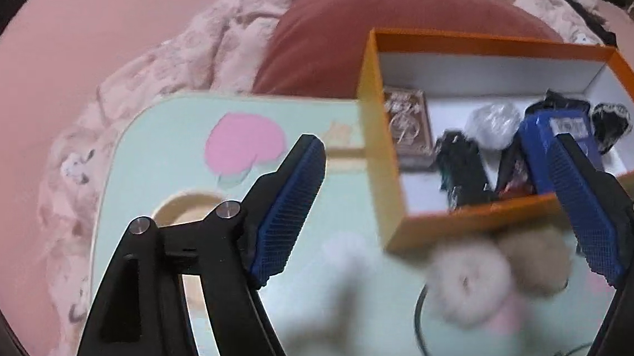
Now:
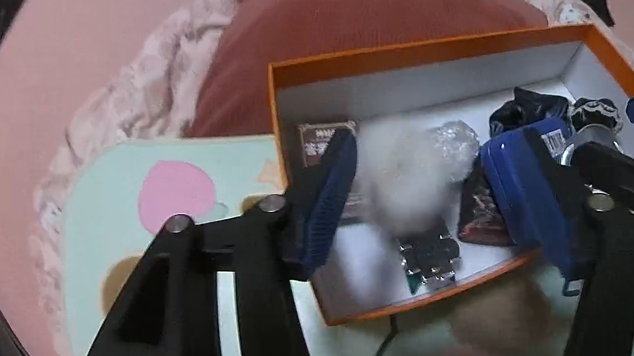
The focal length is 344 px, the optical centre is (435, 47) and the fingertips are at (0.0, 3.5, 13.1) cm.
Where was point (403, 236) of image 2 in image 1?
[458, 181]
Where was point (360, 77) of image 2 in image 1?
[430, 58]
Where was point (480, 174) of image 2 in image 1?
[518, 147]
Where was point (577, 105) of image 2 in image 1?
[597, 107]
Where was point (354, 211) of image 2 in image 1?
[419, 159]
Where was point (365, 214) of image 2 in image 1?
[426, 163]
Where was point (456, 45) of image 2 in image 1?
[504, 45]
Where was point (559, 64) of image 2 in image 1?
[584, 79]
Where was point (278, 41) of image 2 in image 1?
[345, 30]
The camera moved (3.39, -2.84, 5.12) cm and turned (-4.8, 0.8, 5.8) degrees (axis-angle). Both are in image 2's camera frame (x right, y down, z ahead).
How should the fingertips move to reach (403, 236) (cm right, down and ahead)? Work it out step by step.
Match in image 1: (458, 181)
Lens distortion: too large to triangulate
Depth by eye ~ 14.9 cm
Right of the camera ~ -1.6 cm
Down from the camera ~ 9.2 cm
Offset = (right, down, depth) - fingertips = (-1.6, 9.2, 14.9) - (0.0, 3.5, 13.1) = (-1.6, 5.7, 1.8) cm
Between the fingers? no
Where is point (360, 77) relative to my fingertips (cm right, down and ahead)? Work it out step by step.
Match in image 1: (430, 58)
Lens distortion: small
Corrected for the turn = (430, 58) rotated by (4.8, -0.8, -5.8) degrees = (425, 30)
Parallax in x = 425 - 360 = 65 px
Pixels from centre = 425 - 435 = -10 px
Depth = (focal length * move right - pixels from centre * move ahead) / parallax = (344 * 3.39 - (-10) * 5.12) / 65 = (1166.16 - (-51.2)) / 65 = 1217.36 / 65 = 18.7 cm
Right of the camera = (x - centre x) * depth / focal length = (360 - 435) * 18.7 / 344 = -4.1 cm
Down from the camera = (y - centre y) * depth / focal length = (77 - 47) * 18.7 / 344 = 1.6 cm
Offset = (right, down, depth) - fingertips = (-4.1, 1.6, 18.7) - (0.0, 3.5, 13.1) = (-4.1, -1.9, 5.6) cm
Between the fingers? no
